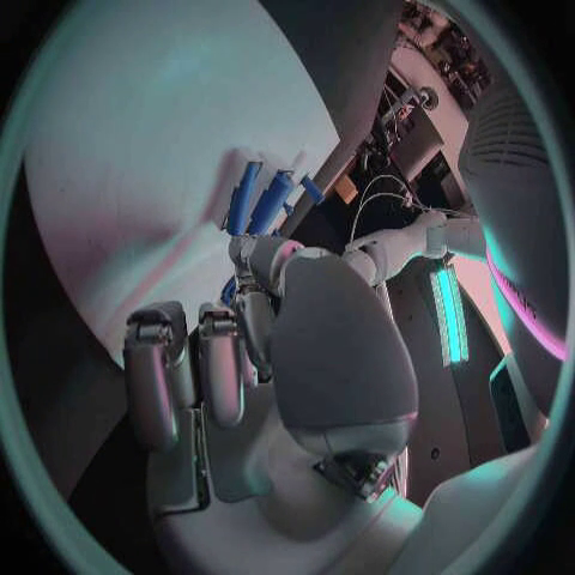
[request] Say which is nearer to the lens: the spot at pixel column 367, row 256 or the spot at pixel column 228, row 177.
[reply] The spot at pixel column 228, row 177
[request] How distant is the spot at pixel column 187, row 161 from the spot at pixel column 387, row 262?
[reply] About 16.6 inches
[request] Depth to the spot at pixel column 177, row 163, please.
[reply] About 2.4 inches
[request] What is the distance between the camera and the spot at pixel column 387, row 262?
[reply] About 13.8 inches
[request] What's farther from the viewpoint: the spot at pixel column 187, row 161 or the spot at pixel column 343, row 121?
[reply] The spot at pixel column 343, row 121
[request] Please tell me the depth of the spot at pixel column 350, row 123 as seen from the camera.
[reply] About 9.4 inches
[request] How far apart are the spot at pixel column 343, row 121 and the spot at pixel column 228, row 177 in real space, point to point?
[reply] About 8.9 inches
